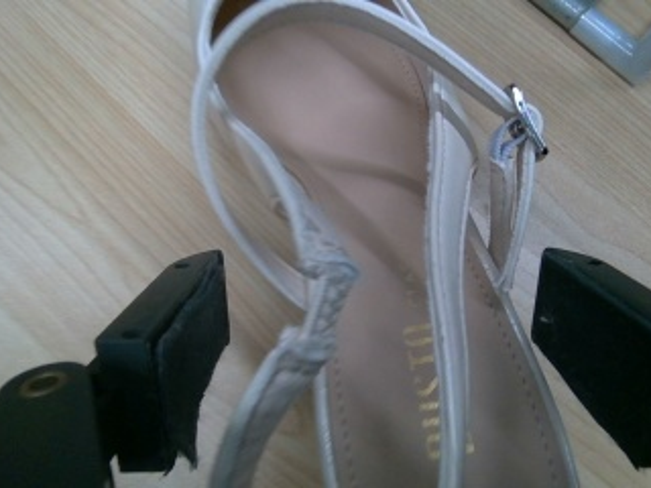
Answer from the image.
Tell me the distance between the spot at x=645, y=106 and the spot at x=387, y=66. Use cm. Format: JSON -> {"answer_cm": 11.1}
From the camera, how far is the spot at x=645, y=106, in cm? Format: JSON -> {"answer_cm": 17.6}
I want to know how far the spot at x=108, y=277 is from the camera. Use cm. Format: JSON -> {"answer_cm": 15.5}
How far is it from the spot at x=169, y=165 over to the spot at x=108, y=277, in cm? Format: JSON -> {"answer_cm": 4.5}
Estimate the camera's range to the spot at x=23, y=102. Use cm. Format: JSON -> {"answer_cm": 16.5}
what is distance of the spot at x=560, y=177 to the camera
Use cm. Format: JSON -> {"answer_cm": 16.9}
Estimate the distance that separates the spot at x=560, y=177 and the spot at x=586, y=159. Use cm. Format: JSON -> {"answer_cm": 1.4}
